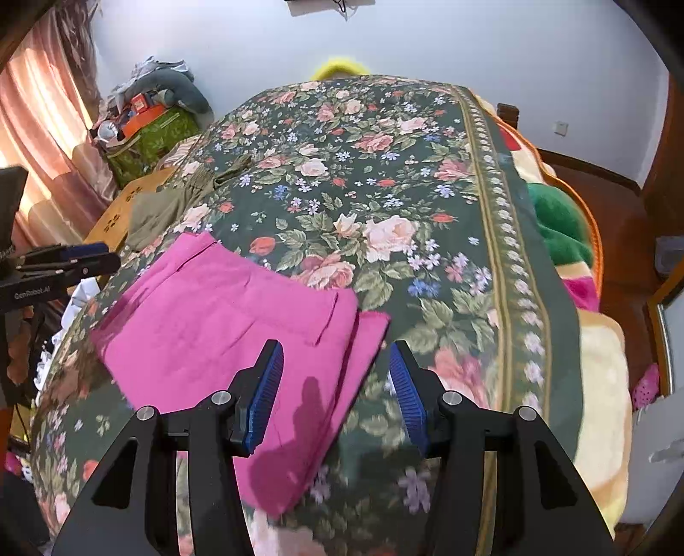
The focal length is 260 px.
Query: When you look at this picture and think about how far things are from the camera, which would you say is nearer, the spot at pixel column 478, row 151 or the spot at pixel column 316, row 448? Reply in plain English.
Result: Going with the spot at pixel column 316, row 448.
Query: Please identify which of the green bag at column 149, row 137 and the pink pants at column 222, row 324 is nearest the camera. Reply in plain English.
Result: It's the pink pants.
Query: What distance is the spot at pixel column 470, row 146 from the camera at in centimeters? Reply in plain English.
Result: 29.9 centimeters, roughly.
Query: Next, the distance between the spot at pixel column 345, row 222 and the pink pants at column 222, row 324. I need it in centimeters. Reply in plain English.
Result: It comes to 16.9 centimeters.
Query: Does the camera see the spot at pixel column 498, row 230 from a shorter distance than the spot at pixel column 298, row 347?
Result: Nope
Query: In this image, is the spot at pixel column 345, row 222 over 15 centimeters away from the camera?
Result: Yep
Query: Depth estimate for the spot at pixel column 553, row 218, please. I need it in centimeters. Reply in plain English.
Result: It's roughly 19.6 centimeters from the lens.
